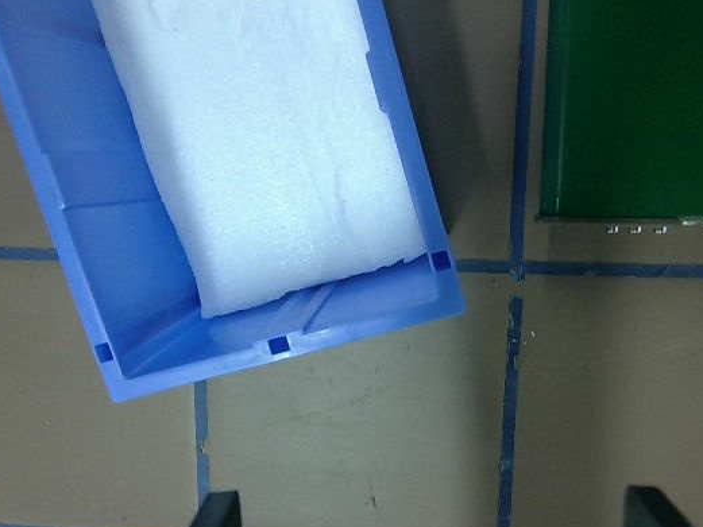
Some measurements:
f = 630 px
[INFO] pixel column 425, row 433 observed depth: 19 inches
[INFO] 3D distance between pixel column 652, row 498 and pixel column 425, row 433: 14 inches
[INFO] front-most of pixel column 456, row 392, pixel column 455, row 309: Pixel column 455, row 309
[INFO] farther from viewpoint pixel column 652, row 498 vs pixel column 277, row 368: Pixel column 277, row 368
